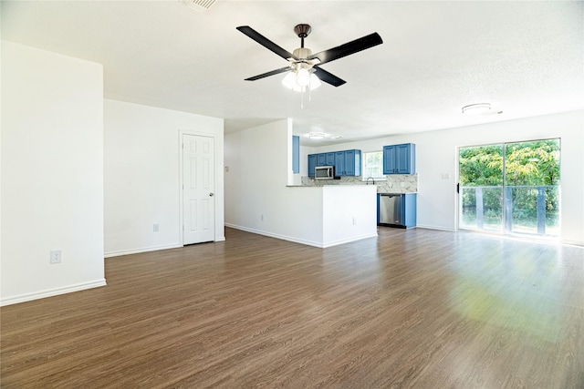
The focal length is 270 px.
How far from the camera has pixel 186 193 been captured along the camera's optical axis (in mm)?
5012

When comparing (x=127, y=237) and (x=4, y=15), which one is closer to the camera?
(x=4, y=15)

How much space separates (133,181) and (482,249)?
6009 millimetres

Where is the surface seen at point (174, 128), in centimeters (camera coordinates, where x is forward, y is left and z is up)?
(486, 210, 118)

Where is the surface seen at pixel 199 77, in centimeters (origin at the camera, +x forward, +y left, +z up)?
(337, 115, 145)

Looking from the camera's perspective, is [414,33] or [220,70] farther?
[220,70]

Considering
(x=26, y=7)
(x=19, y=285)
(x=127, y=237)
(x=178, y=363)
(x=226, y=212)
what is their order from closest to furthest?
(x=178, y=363)
(x=26, y=7)
(x=19, y=285)
(x=127, y=237)
(x=226, y=212)

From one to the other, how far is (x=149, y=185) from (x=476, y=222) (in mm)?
6948

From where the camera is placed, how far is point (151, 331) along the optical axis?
2092 millimetres

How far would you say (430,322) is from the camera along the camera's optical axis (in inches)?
87.5

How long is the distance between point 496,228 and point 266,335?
20.1 ft

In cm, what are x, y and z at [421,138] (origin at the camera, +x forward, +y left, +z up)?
(703, -335, 144)

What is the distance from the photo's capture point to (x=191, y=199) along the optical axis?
5.07 meters

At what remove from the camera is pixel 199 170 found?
5.17 meters

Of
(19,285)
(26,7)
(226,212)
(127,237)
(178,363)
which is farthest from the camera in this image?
(226,212)

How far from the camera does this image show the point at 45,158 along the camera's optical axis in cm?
274

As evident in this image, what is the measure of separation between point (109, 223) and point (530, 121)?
7.84 m

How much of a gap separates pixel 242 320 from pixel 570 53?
4049 mm

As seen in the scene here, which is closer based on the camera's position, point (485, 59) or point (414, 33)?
point (414, 33)

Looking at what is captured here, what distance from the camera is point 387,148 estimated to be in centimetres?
744

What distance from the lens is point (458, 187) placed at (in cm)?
646

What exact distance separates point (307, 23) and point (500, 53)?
201cm

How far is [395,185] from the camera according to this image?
302 inches
